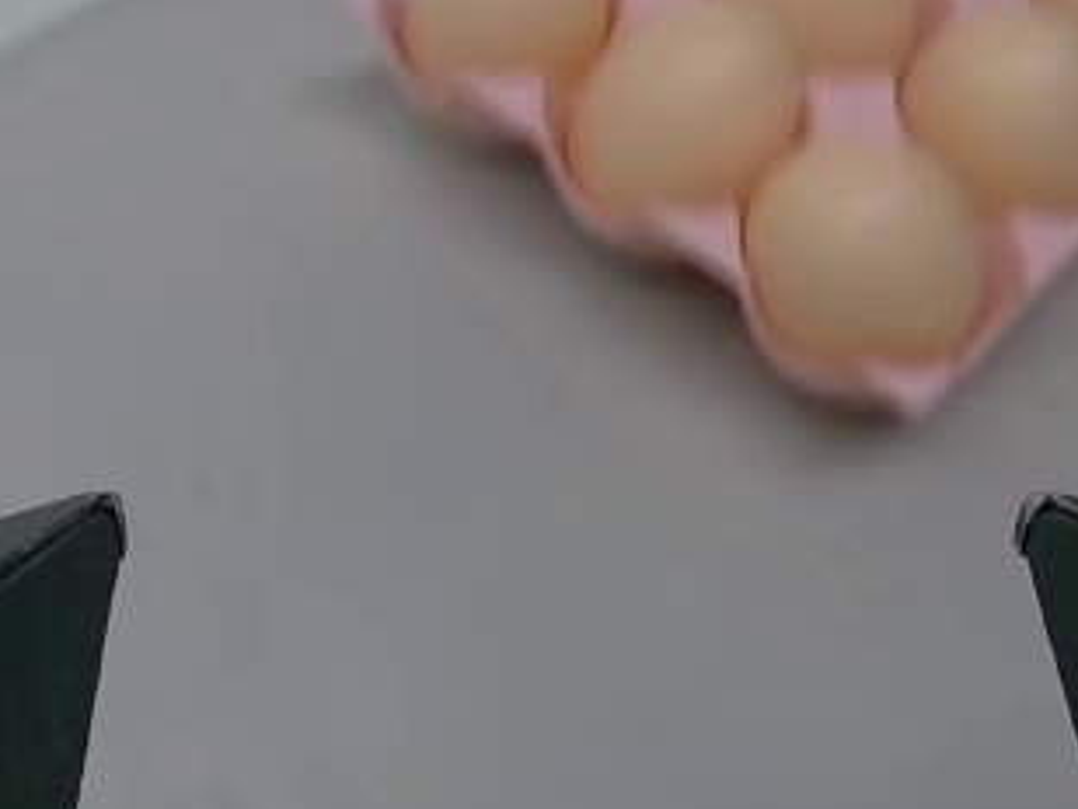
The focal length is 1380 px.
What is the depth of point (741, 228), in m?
0.23
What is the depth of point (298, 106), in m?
0.28
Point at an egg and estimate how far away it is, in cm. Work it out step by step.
Location: (689, 109)
Endpoints: (569, 115), (805, 90)
Span in the image = √((805 − 569)² + (115 − 90)²) = 237 px
True span ≈ 4.1 cm
Distance from the camera = focal length × true span ÷ span in the image = 1380 × 4.1 ÷ 237 = 23.9 cm
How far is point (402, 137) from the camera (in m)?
0.28
